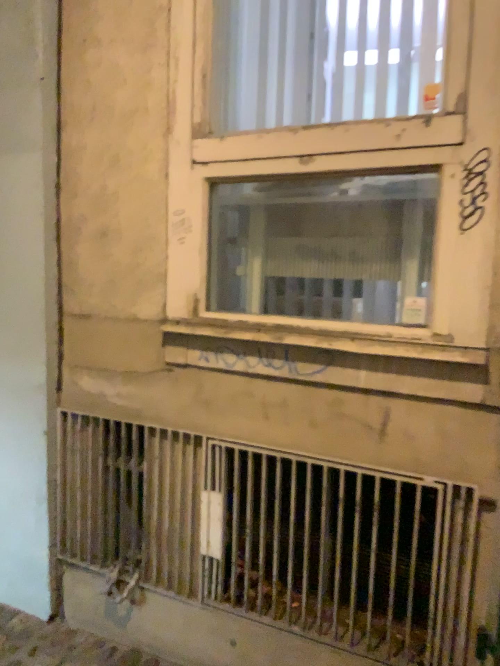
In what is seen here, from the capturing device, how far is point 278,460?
2.04 meters

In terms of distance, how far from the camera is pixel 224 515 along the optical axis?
1.89m

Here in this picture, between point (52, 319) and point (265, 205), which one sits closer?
point (265, 205)

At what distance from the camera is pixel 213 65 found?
181 centimetres

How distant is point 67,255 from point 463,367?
4.81ft

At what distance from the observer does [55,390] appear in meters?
2.21

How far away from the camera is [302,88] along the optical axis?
1930 mm

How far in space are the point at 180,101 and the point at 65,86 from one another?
527mm

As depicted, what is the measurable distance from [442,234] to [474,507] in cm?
75

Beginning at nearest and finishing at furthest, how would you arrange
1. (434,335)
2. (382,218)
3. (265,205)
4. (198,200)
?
(434,335) < (382,218) < (198,200) < (265,205)

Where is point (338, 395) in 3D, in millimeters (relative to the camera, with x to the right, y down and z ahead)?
(267, 208, 1669)

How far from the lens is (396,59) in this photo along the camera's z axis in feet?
5.23

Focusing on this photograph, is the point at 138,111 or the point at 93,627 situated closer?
the point at 138,111

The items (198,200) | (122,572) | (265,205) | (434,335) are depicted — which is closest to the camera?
(434,335)

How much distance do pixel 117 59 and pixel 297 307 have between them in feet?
3.50

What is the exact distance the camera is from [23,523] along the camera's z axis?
7.70ft

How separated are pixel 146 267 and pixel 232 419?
0.61 m

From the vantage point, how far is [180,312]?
190 centimetres

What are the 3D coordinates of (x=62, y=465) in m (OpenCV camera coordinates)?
(-0.74, 0.56, 2.22)

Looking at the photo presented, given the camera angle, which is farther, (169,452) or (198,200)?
(169,452)

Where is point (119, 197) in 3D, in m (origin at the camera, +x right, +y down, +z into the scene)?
(-0.46, -0.46, 1.99)

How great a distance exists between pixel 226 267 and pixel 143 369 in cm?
53

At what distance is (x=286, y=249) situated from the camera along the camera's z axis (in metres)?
1.93
